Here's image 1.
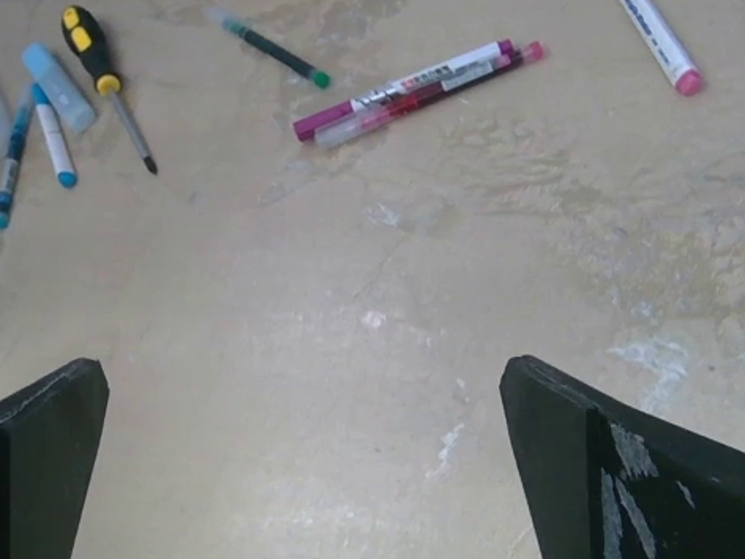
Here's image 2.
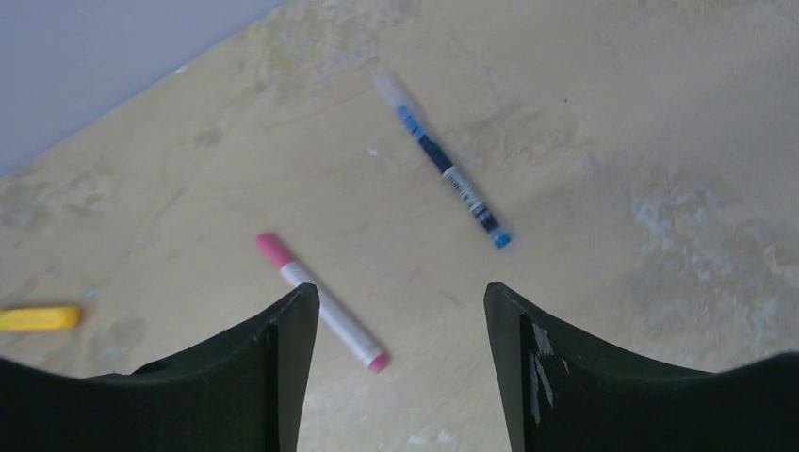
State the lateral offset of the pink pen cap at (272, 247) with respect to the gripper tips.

left 0.090 m

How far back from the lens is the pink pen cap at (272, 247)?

approximately 0.280 m

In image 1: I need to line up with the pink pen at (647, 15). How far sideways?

right 0.182 m

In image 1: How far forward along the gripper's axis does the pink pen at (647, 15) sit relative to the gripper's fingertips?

approximately 0.264 m

